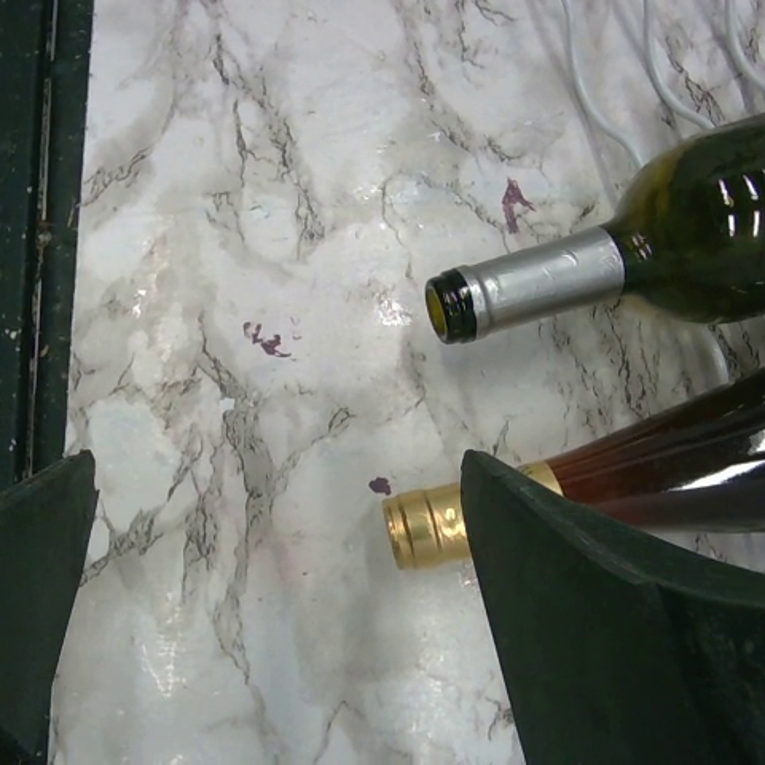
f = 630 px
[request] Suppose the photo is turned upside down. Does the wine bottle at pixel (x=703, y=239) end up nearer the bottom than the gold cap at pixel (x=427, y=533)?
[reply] yes
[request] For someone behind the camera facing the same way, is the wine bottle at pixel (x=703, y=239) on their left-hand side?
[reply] no
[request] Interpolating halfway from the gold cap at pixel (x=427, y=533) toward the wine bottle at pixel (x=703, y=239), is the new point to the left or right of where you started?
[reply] right
